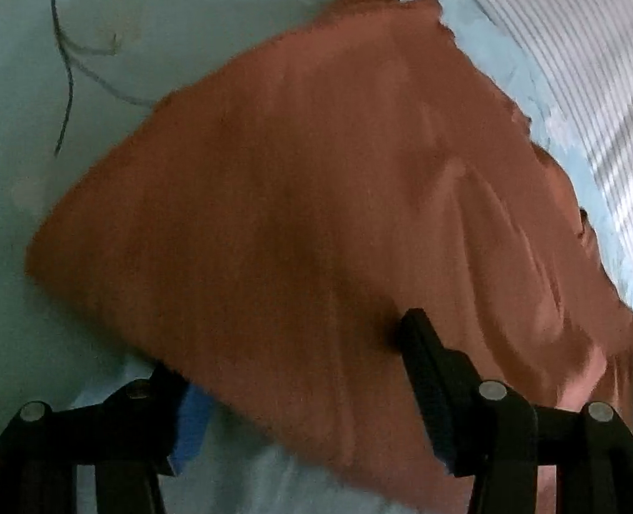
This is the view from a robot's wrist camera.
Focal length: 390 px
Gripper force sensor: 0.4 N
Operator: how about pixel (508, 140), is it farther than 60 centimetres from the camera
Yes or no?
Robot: No.
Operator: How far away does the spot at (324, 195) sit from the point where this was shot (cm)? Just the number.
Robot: 13.1
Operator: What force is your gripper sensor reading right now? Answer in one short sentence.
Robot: The gripper force sensor reads 0.4 N.
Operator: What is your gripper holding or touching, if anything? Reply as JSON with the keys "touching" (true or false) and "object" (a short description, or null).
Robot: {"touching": true, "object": "reddish-brown fabric"}
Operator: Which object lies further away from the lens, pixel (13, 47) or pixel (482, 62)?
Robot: pixel (482, 62)
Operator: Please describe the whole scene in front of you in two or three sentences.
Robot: A large piece of reddish-brown cloth with some soft wrinkles lies over pale blue-green fabric that has a dark branch-like design at the upper left. Striped, light-coloured fabric shows in the upper right corner. Two black gripper fingers reach in from the bottom of the view.
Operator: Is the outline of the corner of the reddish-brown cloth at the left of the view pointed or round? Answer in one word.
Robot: Pointed
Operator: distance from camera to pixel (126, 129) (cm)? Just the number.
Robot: 11.0
